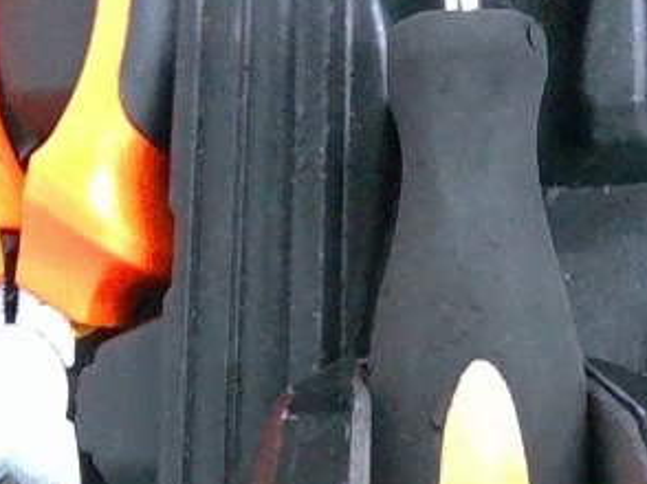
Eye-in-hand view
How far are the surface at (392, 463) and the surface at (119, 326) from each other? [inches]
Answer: 2.0 in
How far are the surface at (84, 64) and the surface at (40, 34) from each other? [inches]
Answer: 0.5 in
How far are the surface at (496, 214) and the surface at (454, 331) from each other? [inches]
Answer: 0.5 in
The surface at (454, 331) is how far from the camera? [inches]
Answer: 3.0 in
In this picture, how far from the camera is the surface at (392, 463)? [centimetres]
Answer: 7.6 cm
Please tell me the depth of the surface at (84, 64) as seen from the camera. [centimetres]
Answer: 11.5 cm
